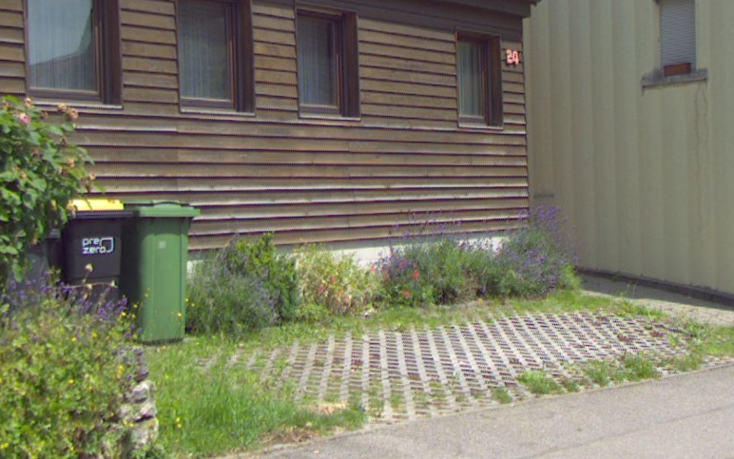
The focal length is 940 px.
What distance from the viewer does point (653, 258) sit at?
12.9m

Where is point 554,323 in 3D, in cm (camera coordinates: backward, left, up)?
(-969, -184, -90)

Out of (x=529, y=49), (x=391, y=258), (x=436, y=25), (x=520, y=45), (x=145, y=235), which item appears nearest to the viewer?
(x=145, y=235)

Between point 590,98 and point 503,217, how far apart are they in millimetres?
2804

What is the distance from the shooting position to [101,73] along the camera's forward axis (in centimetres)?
771

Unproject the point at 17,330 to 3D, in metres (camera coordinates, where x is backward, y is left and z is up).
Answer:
(-3.95, 1.51, -0.42)

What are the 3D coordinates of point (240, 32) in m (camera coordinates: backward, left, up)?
(-8.76, 1.20, 1.78)

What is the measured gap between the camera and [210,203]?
833 cm

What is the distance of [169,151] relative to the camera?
8.03 metres

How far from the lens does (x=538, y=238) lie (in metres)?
11.5

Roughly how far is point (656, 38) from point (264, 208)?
21.4 ft

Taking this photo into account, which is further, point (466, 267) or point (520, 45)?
point (520, 45)

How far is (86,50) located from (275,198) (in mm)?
2187

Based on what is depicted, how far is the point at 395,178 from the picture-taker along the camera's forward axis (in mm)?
10190

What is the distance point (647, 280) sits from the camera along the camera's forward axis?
12.9 m

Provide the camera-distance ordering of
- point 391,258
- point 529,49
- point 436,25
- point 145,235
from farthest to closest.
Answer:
point 529,49 > point 436,25 > point 391,258 > point 145,235

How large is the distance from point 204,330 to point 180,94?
2.05 metres

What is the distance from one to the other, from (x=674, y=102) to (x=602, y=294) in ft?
8.83

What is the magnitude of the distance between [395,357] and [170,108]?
110 inches

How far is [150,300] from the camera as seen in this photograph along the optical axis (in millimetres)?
7095

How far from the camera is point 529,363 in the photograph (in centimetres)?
767

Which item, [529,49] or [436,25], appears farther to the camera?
[529,49]

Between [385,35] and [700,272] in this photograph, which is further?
[700,272]
